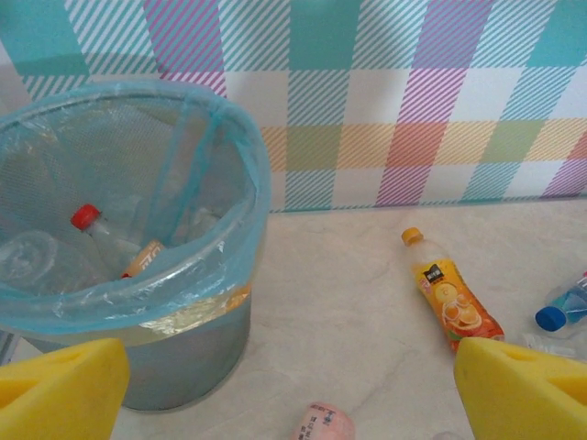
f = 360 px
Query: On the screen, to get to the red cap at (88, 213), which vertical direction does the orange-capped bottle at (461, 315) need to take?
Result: up
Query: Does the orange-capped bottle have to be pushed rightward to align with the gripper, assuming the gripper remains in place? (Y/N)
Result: N
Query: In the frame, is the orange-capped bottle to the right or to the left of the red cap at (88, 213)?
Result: right
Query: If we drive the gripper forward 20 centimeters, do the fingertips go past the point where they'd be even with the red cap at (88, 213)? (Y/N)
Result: N
